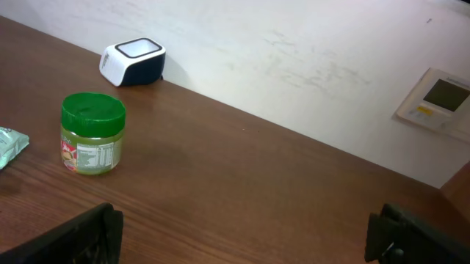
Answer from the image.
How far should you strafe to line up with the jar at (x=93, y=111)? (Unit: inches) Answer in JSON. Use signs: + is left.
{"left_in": 6.2}
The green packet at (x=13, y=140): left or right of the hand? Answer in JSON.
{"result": "left"}
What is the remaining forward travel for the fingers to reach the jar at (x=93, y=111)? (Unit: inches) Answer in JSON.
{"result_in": 7.1}
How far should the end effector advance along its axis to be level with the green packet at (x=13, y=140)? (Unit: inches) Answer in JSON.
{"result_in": 6.5}
